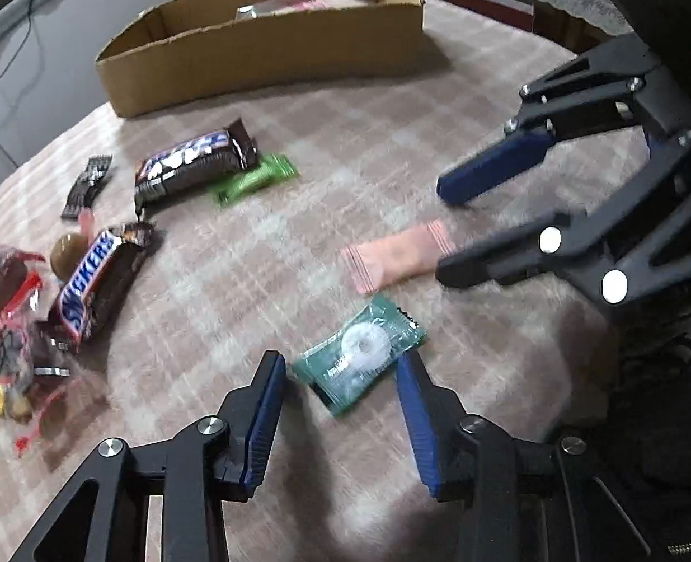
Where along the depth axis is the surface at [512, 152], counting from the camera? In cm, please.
12.6 cm
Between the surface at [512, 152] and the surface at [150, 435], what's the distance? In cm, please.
18.9 cm
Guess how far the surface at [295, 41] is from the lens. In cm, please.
19.2 cm
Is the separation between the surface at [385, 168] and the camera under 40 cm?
Yep
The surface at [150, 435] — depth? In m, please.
0.112 m
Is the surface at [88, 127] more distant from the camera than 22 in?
Nope
